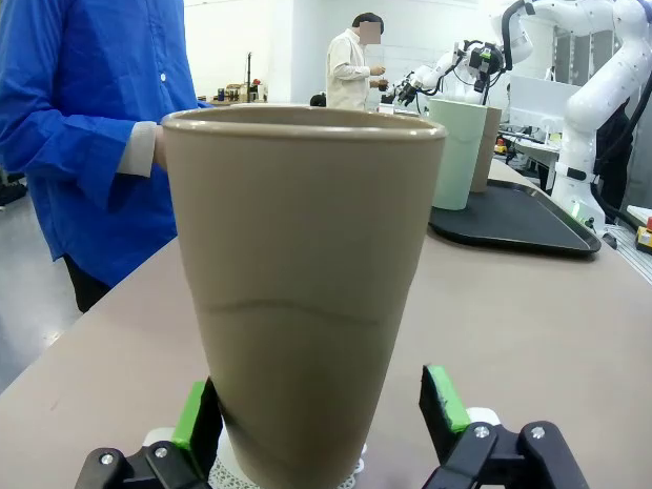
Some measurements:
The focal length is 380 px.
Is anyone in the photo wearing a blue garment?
Yes, the person on the left is wearing a blue garment.
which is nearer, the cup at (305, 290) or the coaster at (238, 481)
The cup.
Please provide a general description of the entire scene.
A large beige-brown cup stands in the foreground between two black gripper fingers with green parts, above a lacy white item on a light-coloured table. Behind it are a pale green cup, another brown cup and a black tray, with a white robot arm on the right. A person in blue stands on the left, and another person in light clothing stands in the background.
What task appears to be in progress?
Handling a cup with a gripper
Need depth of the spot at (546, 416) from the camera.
19.1 cm.
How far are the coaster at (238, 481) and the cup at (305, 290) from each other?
12.3 cm.
